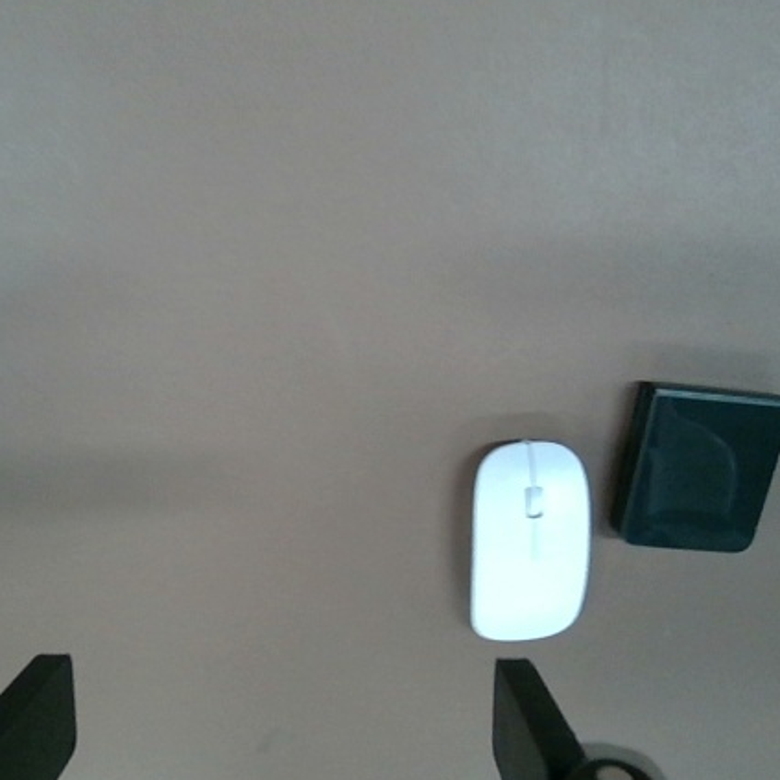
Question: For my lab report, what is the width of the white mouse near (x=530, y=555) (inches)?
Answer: 2.3

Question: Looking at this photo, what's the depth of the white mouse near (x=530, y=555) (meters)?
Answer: 0.355

